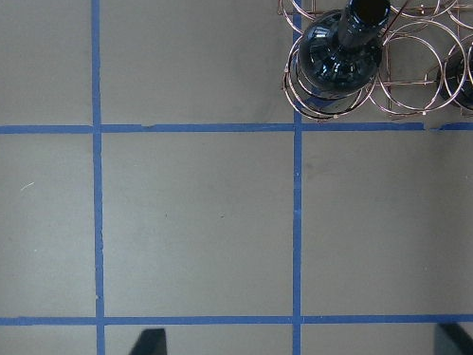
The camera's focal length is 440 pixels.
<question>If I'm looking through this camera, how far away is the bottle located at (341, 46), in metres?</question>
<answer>0.340</answer>
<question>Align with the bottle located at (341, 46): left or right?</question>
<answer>right</answer>
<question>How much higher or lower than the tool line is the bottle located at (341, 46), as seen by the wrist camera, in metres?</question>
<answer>up 0.140</answer>
